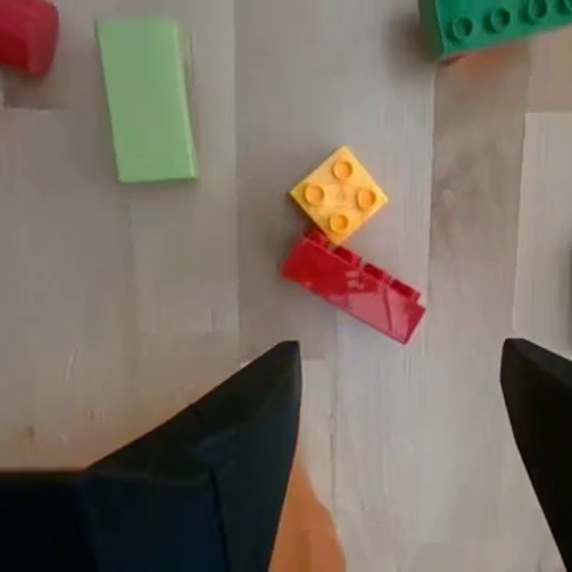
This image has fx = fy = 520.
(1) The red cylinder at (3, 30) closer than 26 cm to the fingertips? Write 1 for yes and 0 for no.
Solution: 1
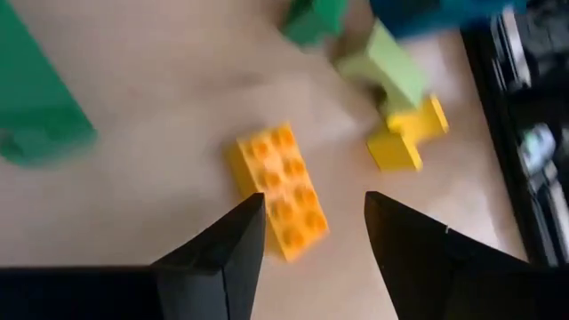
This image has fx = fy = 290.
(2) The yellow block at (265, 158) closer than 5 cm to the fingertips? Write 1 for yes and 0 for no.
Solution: 1
